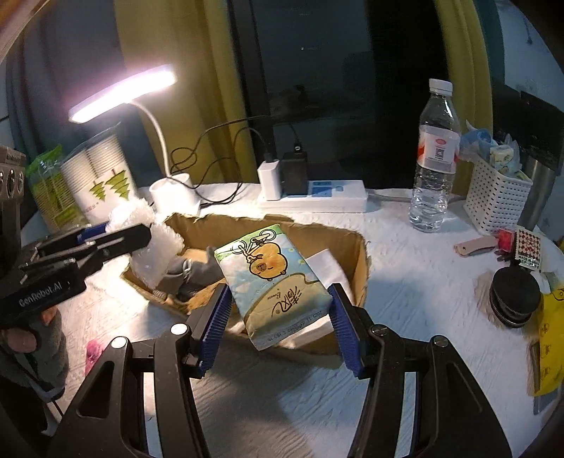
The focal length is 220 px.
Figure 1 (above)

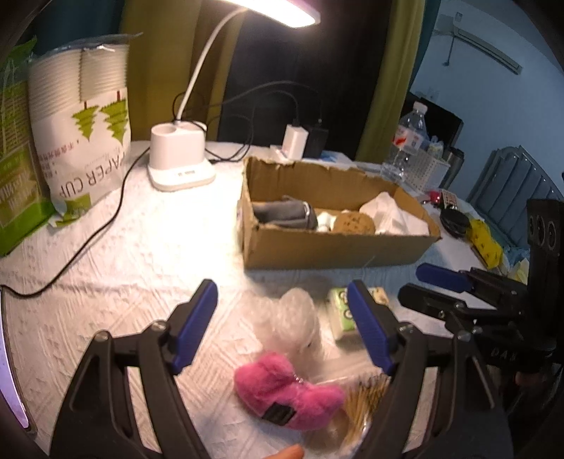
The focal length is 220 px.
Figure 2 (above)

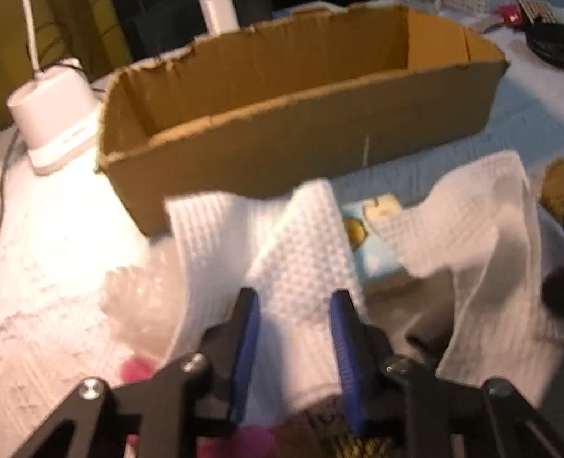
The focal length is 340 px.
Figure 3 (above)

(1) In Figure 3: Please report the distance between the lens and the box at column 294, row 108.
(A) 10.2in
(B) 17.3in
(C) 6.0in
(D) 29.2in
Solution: (C)
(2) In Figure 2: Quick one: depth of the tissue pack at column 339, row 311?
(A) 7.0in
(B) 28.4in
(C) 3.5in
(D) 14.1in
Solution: (A)
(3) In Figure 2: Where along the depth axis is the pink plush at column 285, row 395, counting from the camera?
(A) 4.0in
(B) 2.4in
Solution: (A)
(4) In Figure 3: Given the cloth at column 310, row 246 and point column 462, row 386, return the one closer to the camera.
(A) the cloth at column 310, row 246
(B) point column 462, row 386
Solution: (B)
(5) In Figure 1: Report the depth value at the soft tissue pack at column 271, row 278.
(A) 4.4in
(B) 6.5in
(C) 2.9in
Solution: (A)
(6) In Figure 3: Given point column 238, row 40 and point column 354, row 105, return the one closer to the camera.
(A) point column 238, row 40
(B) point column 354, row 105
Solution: (B)
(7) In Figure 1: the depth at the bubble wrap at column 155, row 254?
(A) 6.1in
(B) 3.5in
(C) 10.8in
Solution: (A)
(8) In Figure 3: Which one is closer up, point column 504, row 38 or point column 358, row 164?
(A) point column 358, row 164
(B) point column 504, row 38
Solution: (A)
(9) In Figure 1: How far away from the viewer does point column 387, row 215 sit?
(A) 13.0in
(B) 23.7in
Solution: (A)
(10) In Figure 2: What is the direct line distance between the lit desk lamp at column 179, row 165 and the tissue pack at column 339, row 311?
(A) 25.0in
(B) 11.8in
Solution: (B)
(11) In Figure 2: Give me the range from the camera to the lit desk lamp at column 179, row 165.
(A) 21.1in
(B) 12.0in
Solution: (B)
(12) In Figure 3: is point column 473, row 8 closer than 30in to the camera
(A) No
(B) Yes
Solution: (B)
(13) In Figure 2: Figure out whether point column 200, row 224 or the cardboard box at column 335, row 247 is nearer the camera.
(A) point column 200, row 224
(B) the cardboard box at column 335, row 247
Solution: (B)
